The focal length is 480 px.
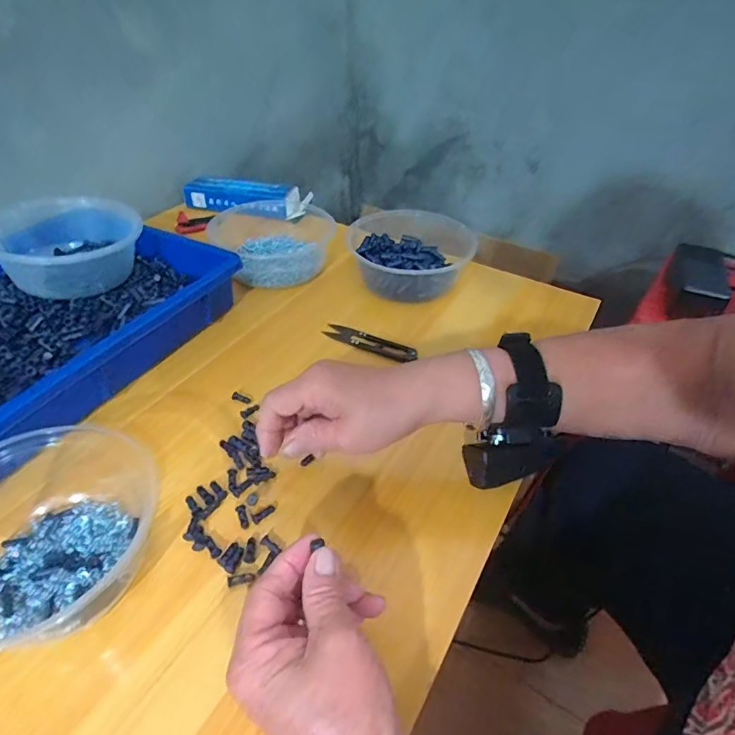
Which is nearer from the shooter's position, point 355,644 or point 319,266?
point 355,644

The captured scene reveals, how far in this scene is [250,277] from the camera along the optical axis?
0.541m

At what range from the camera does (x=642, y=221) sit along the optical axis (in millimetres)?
922

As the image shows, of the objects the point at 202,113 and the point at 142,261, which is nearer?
the point at 142,261

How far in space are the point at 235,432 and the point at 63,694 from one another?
190 millimetres

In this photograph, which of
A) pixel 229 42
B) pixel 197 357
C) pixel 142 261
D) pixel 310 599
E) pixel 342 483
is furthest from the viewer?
pixel 229 42

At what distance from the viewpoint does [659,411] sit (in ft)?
0.986

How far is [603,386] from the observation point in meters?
0.301

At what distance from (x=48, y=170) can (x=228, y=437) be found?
0.433m

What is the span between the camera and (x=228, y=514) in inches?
13.23

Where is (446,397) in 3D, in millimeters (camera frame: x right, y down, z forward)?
(49, 19, 300)

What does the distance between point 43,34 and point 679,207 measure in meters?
0.985

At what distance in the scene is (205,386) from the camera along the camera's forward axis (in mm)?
435

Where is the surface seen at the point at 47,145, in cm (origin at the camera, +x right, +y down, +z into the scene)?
(-37.3, -25.9, 56.0)

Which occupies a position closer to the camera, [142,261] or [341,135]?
[142,261]

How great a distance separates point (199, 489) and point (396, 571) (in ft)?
0.498

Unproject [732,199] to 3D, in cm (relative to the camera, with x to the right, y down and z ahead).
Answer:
(59.5, -27.3, 78.4)

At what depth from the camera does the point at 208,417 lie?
16.06 inches

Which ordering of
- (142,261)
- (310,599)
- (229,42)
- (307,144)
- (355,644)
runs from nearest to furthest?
(355,644)
(310,599)
(142,261)
(229,42)
(307,144)

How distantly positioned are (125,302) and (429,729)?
26.96 inches

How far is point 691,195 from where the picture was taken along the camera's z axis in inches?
33.13

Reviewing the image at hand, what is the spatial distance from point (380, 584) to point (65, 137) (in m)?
0.622

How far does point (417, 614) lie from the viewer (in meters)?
0.293
